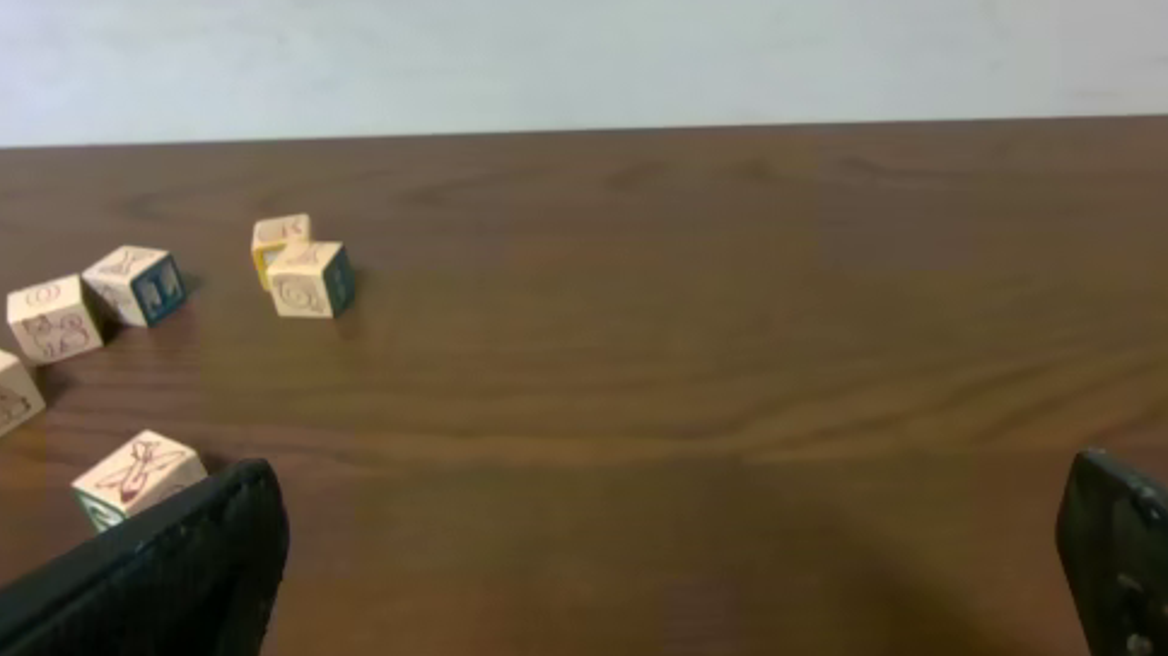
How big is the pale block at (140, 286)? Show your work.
True span ≈ 4.0 cm
Endpoints: (116, 250), (160, 316)
Span in pixels = √((160 − 116)² + (316 − 250)²) = 79 px
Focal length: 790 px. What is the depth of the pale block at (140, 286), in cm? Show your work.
Distance from the camera = focal length × true span ÷ span in pixels = 790 × 4.0 ÷ 79 = 40.0 cm
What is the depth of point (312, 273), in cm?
39.0
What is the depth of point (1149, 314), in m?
0.398
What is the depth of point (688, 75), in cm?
58.4
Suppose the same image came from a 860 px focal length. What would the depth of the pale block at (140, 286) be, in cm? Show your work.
Distance from the camera = focal length × true span ÷ span in pixels = 860 × 4.0 ÷ 79 = 43.5 cm
